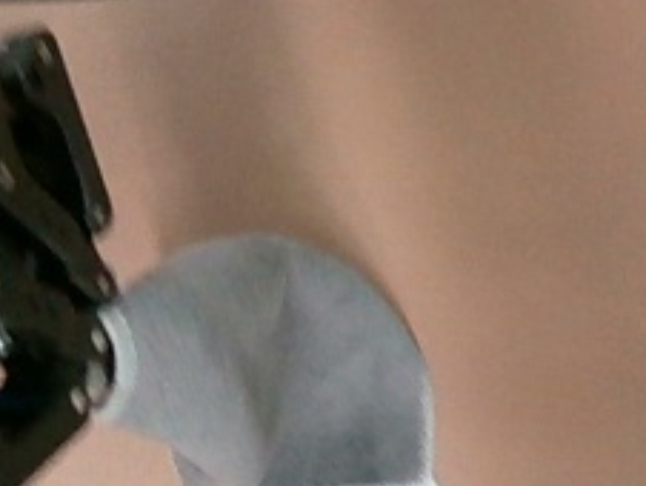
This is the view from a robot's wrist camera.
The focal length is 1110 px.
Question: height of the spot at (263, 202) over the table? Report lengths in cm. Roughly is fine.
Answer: 0

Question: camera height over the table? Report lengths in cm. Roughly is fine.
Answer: 53

